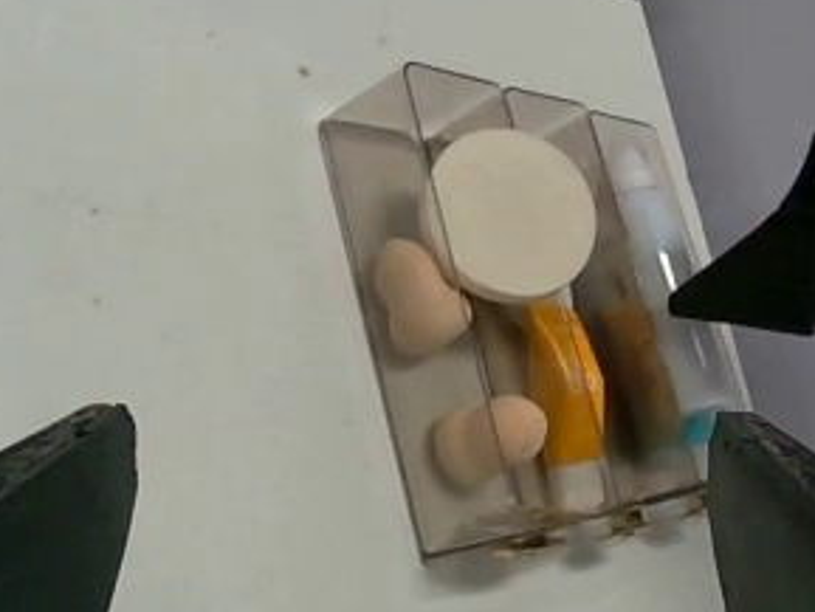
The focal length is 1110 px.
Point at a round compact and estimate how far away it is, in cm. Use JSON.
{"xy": [511, 207], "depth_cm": 54.0}
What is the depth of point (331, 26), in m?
0.588
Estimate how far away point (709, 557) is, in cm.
68.7
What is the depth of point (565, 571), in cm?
57.9
